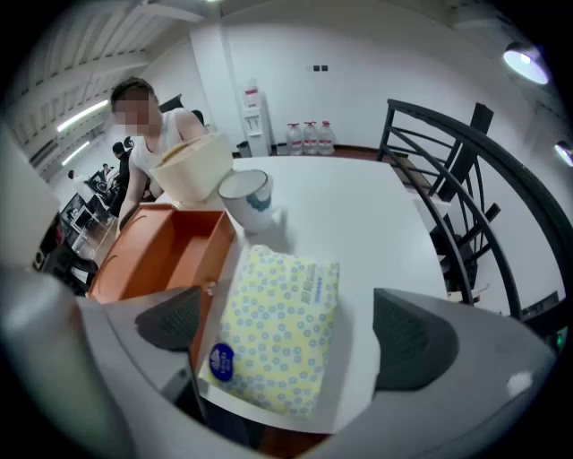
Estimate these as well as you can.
Query: Using depth, how far is the surface at (201,335) from the surface at (215,260)? (in centimeters)
Result: 11.4 cm
Query: Give me the depth of the surface at (301,256). (in centimeters)
Result: 20.8 cm
Query: How far from the camera would you say the surface at (177,146) is? (in centimeters)
Result: 30.6 cm
Query: How far does the surface at (201,335) lie from the point of view of this shot? (in centimeters)
Result: 14.1 cm
Query: Where along the depth axis is the surface at (161,221), counting from the camera? (in centimeters)
Result: 20.9 cm
Query: What's the as-the-crow-flies distance from the surface at (161,221) to the surface at (177,146)? (in centimeters)
Result: 26.6 cm
